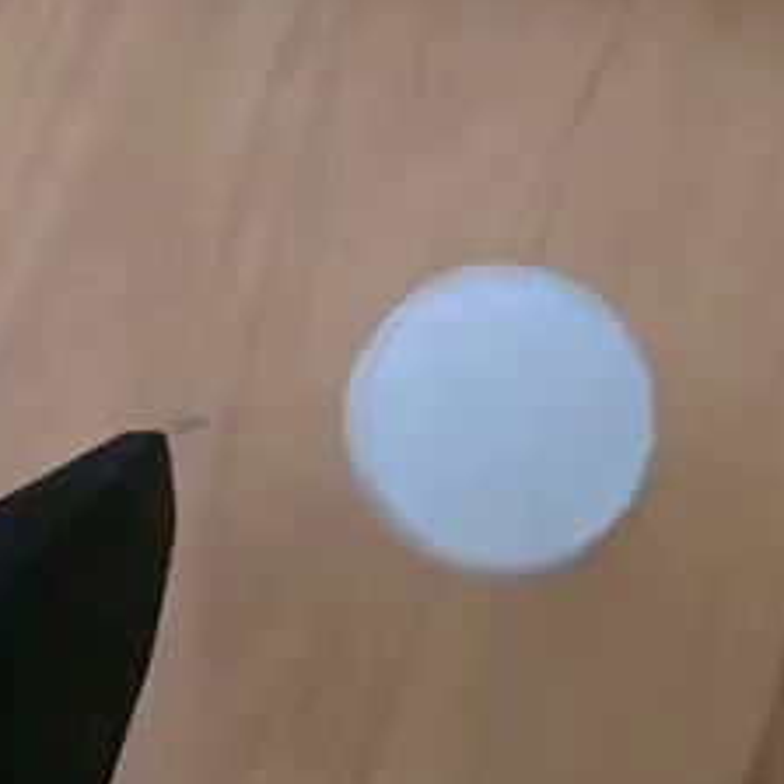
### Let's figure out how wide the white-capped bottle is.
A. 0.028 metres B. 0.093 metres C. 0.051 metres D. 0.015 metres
A. 0.028 metres

